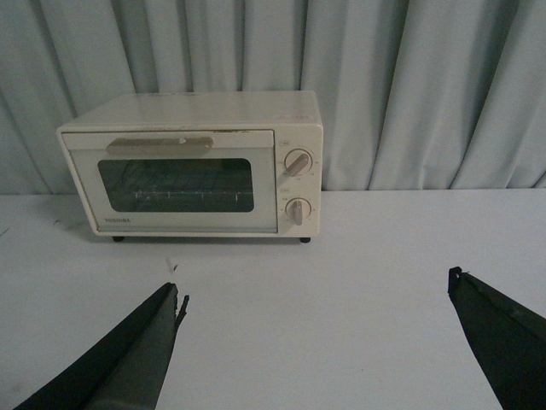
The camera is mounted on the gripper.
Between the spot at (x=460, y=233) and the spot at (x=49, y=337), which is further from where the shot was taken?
the spot at (x=460, y=233)
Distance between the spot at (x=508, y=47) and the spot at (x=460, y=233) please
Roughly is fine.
29 centimetres
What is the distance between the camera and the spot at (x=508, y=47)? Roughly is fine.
50 centimetres
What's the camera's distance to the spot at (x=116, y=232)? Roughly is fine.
51 centimetres
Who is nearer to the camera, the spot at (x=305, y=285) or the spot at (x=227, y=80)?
the spot at (x=305, y=285)
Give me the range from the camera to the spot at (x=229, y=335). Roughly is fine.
38 centimetres
